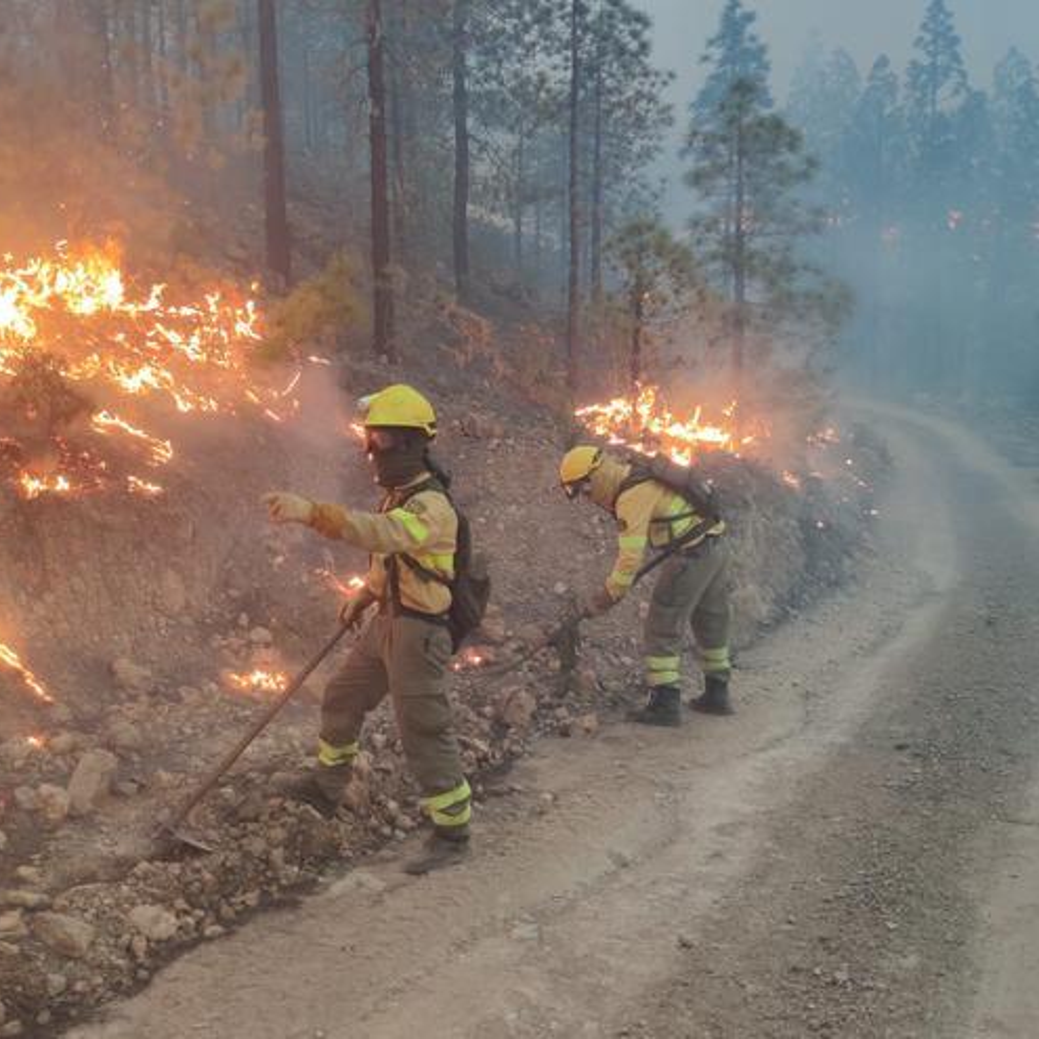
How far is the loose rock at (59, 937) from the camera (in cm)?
509.0
